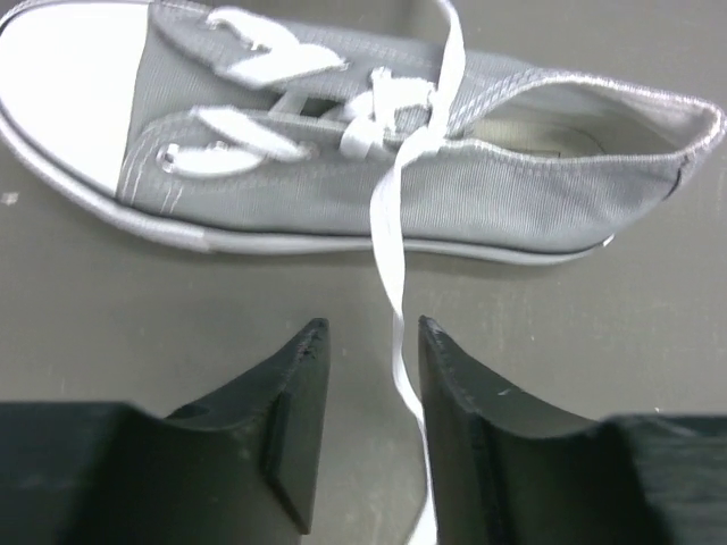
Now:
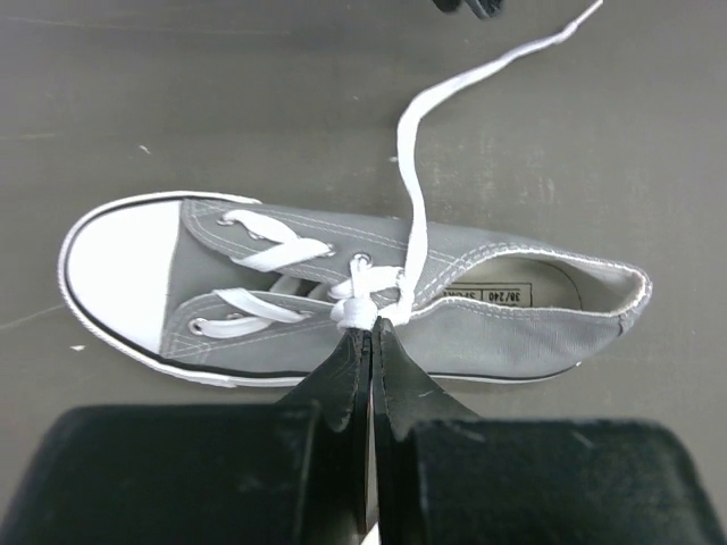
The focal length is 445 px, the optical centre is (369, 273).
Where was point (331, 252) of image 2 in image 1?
[344, 66]
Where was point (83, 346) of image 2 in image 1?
[16, 195]
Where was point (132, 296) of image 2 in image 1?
[83, 113]
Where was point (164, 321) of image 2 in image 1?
[125, 149]
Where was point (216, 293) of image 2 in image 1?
[195, 112]
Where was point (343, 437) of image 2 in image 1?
on the gripper
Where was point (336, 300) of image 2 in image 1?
[350, 121]
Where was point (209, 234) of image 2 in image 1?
[187, 36]
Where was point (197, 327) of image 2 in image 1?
[167, 158]
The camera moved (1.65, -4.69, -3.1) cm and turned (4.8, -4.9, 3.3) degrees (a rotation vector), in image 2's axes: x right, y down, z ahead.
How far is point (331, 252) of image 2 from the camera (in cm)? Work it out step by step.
Same point in image 1: (344, 66)
Lens distortion: small
Corrected for the turn = (344, 66) rotated by (-4.8, 4.9, -3.3) degrees = (372, 111)
Parallax in y = 111 - 252 = -141 px
Pixels from centre = 111 - 273 = -162 px
Depth = (focal length * move down - pixels from centre * move ahead) / parallax = (445 * (-4.69) - (-162) * (-3.1)) / (-141) = (-2087.05 - 502.2) / (-141) = -2589.25 / (-141) = 18.4 cm
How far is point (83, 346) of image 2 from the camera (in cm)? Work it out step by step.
Same point in image 1: (16, 195)
Lens distortion: small
Corrected for the turn = (16, 195) rotated by (-4.8, 4.9, -3.3) degrees = (74, 254)
Parallax in y = 254 - 346 = -92 px
Pixels from centre = 254 - 273 = -19 px
Depth = (focal length * move down - pixels from centre * move ahead) / parallax = (445 * (-4.69) - (-19) * (-3.1)) / (-92) = (-2087.05 - 58.9) / (-92) = -2145.95 / (-92) = 23.3 cm
